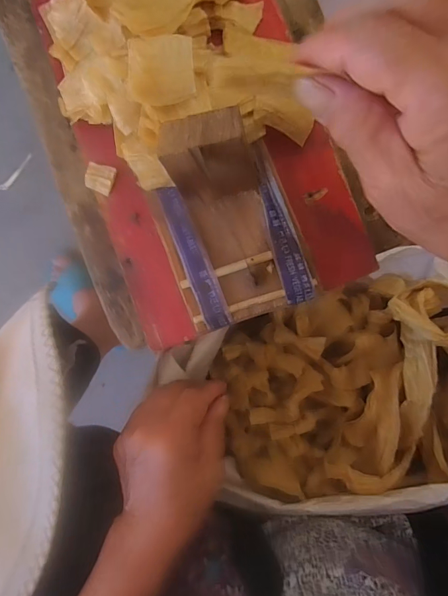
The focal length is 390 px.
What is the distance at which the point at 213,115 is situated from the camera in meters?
0.183

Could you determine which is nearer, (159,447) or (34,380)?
(159,447)

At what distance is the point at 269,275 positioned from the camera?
24.9 cm

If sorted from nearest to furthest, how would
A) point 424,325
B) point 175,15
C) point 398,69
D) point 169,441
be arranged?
point 398,69, point 175,15, point 169,441, point 424,325

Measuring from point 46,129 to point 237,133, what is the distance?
194 mm

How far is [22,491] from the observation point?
11.49 inches

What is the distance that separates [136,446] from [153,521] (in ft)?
0.167

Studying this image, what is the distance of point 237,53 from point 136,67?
66mm

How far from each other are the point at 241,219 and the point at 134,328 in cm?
11.7

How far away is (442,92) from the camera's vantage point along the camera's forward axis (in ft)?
0.419

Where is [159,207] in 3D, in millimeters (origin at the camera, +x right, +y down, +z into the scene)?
(-43, -60, 258)

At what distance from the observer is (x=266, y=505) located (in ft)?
1.067

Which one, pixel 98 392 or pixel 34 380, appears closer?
pixel 34 380

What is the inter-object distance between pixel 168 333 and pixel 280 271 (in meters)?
0.094

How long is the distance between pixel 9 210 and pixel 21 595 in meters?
0.738

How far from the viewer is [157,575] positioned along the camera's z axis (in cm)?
26.3

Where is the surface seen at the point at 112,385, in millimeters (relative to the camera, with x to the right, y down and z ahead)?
(-224, 177, 780)

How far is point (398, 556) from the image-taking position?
0.293 m

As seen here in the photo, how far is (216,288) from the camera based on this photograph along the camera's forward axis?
25.0 cm

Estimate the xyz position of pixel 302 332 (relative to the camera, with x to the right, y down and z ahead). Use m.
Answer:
(0.077, 0.034, 0.385)

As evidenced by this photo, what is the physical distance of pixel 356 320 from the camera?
1.345ft

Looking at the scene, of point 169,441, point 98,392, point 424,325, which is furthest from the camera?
point 98,392

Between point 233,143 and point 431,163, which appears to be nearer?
point 431,163
